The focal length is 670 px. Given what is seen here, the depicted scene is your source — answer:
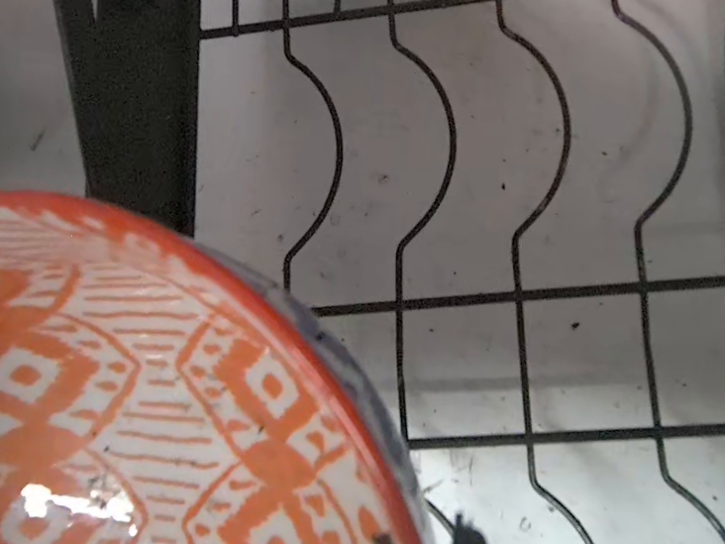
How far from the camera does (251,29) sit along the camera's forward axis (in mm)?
237

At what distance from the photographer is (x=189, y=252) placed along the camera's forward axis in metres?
0.089

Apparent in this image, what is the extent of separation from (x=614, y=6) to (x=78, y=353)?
17.6cm

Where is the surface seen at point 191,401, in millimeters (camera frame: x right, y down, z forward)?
(-32, 22, 136)

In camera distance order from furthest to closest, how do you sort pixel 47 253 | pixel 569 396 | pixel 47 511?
pixel 569 396 → pixel 47 511 → pixel 47 253

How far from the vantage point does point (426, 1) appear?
217 mm

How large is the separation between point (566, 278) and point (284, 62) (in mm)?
118

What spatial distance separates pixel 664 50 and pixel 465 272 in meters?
0.091

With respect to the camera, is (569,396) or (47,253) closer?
(47,253)

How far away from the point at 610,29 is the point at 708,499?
0.442 feet

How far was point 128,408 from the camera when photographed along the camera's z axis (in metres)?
0.137

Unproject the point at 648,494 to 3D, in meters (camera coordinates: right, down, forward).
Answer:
(0.083, 0.059, 0.194)

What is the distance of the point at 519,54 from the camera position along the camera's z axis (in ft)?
0.684

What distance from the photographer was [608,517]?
0.197 m

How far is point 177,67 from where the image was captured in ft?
0.702

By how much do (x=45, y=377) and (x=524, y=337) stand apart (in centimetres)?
12.8

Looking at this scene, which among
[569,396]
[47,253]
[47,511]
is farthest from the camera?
[569,396]

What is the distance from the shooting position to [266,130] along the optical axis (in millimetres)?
233

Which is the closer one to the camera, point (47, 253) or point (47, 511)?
point (47, 253)

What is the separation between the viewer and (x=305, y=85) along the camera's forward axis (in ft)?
0.754

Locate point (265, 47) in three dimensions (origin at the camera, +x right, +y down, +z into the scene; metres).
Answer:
(-0.034, -0.076, 0.236)
